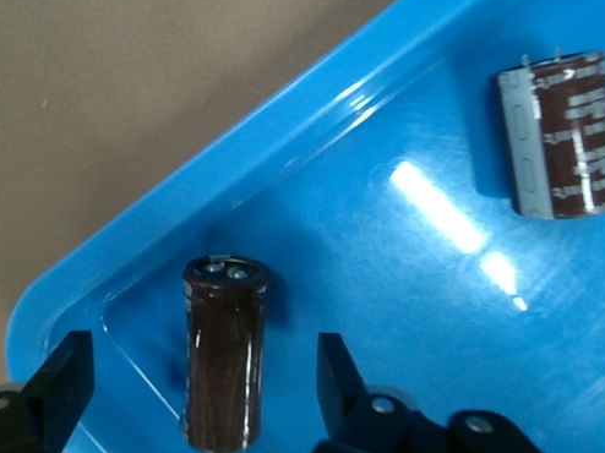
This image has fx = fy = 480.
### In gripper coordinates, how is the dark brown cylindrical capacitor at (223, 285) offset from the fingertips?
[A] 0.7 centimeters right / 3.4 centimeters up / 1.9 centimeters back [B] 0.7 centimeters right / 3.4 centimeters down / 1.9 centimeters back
A

